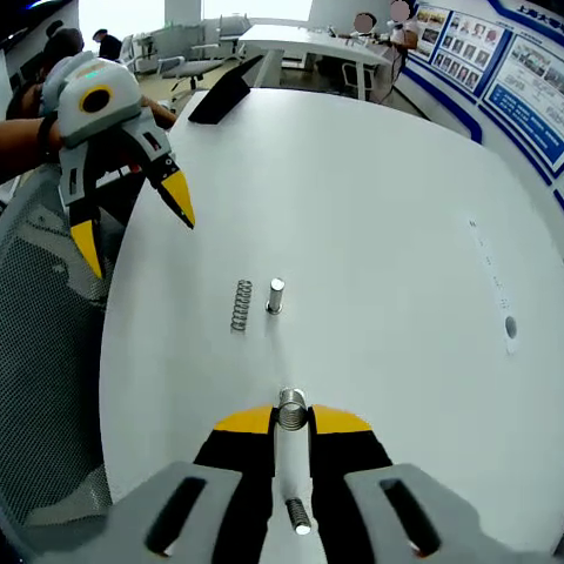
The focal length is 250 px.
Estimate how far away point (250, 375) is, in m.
0.23
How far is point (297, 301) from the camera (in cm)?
26.8
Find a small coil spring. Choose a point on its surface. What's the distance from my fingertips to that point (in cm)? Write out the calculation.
Where the fingertips would meet: at (300, 403), depth: about 12.5 cm
Small coil spring: at (243, 296), depth: about 25.8 cm
Forward = object depth - fingertip depth = 25.8 - 12.5 = 13.3 cm
Right of the fingertips: about -5.6 cm
Down from the fingertips: about -5.5 cm
Distance = sqrt(forward^2 + right^2 + down^2) = sqrt(13.3^2 + (-5.6)^2 + (-5.5)^2) = 15.4 cm
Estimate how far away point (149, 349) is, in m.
0.22
